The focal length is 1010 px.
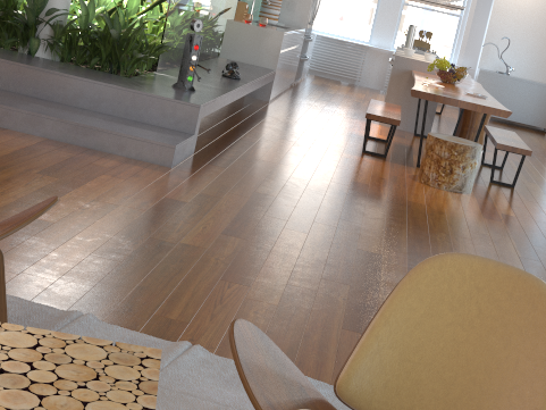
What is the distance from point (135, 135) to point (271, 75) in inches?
181

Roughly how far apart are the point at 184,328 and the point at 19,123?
3.37 metres

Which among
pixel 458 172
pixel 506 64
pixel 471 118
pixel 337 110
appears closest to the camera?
pixel 458 172

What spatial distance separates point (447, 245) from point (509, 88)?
9517 mm

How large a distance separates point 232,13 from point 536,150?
4207 mm

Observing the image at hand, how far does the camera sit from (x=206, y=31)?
10.4 meters

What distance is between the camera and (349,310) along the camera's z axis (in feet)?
14.8

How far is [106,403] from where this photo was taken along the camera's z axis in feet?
6.24

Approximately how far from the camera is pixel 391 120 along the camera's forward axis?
352 inches

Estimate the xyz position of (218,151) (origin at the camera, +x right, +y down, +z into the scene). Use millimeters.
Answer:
(-413, -407, 7662)

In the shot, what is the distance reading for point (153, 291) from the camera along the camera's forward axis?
4.20 metres

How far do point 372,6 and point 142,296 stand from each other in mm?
12813

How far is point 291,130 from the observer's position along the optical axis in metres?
9.64

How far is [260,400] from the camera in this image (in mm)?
2273

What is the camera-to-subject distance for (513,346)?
2.59 meters

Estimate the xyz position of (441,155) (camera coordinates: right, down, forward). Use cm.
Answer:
(136, -40, 811)

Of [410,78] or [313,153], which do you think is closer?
[313,153]

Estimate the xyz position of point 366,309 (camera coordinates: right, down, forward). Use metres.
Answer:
(0.42, 0.47, 4.57)

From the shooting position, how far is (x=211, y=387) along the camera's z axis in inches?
133

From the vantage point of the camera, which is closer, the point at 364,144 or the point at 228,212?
the point at 228,212

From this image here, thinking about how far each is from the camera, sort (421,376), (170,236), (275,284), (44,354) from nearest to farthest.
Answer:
1. (44,354)
2. (421,376)
3. (275,284)
4. (170,236)

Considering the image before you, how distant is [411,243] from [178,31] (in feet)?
12.9

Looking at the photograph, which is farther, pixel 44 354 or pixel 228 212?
pixel 228 212
